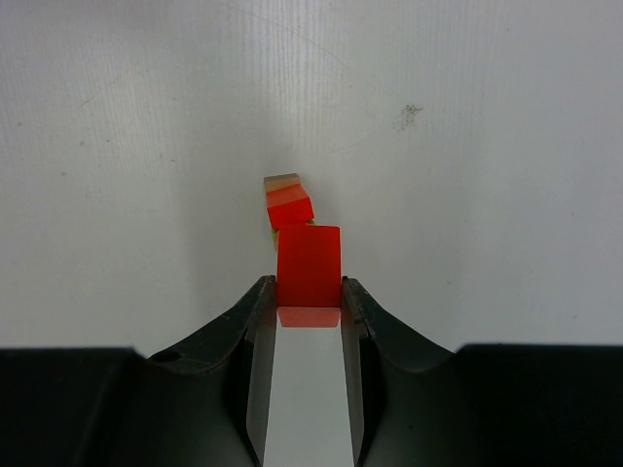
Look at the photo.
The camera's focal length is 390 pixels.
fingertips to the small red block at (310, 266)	0.8 centimeters
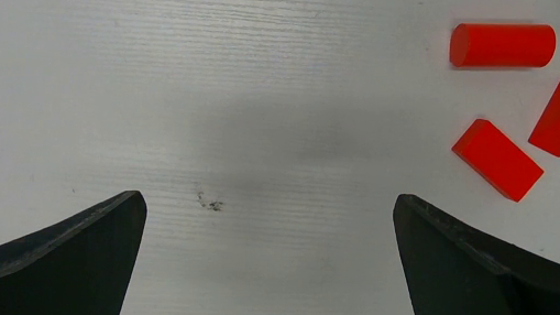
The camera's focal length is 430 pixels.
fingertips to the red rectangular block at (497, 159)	16.9 centimeters
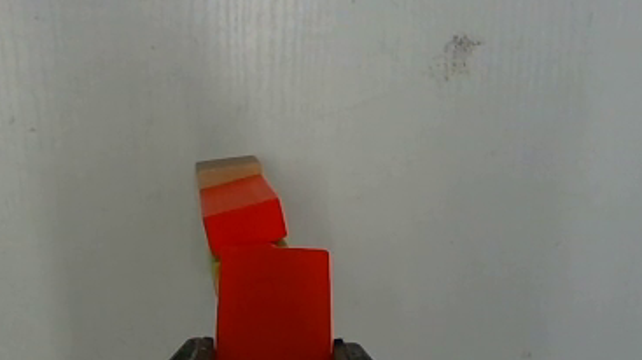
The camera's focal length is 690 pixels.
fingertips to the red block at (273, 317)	0.8 centimeters
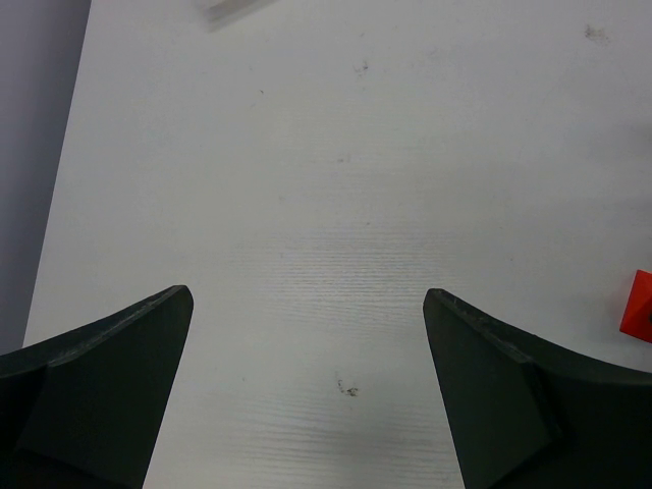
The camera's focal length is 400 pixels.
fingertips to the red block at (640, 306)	26.0 centimeters
